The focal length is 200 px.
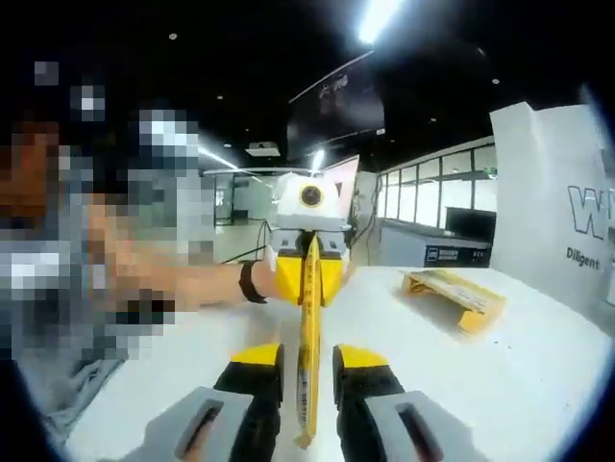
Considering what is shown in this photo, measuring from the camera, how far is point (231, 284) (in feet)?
1.02

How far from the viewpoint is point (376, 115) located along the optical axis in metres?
0.48

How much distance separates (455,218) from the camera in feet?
9.70

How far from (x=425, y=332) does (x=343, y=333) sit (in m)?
0.15

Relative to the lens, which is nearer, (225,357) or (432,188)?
(225,357)

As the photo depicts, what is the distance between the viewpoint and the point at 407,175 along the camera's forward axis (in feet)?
15.56

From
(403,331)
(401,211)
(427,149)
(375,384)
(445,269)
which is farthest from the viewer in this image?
(401,211)

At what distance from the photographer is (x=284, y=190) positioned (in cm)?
24.0

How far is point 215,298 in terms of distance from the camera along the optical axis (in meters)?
0.32

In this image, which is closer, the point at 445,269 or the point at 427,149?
the point at 445,269

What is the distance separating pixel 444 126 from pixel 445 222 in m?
1.88

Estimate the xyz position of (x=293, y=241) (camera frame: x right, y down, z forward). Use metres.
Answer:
(-0.018, -0.008, 0.215)

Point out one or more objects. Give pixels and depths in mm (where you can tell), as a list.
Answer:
- thin yellow coffee pouch [308, 318]
- yellow carton [456, 294]: 315 mm

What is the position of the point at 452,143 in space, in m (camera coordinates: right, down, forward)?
(2.770, -2.053, 2.842)

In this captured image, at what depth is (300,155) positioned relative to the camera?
0.84 meters

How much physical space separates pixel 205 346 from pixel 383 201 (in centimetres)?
571.7

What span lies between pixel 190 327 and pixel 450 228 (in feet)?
13.11

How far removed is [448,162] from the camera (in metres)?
3.24
